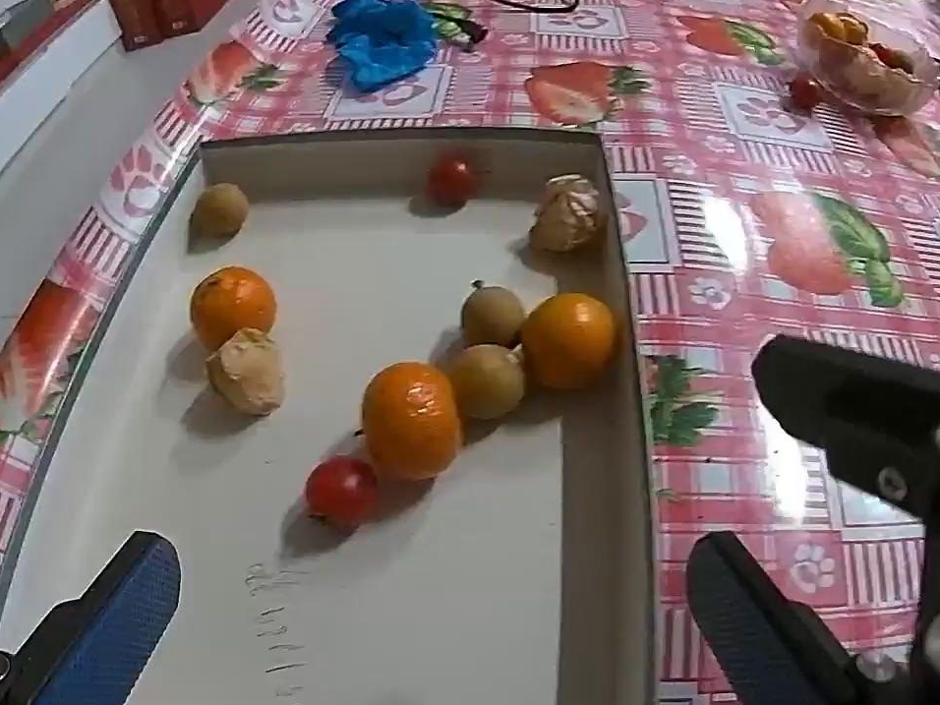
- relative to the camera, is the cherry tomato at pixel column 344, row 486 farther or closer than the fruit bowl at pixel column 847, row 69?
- closer
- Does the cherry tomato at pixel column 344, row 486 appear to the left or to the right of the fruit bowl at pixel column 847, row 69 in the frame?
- left
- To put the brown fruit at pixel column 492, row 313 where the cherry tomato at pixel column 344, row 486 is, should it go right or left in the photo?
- left
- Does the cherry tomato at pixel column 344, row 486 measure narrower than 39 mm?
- yes
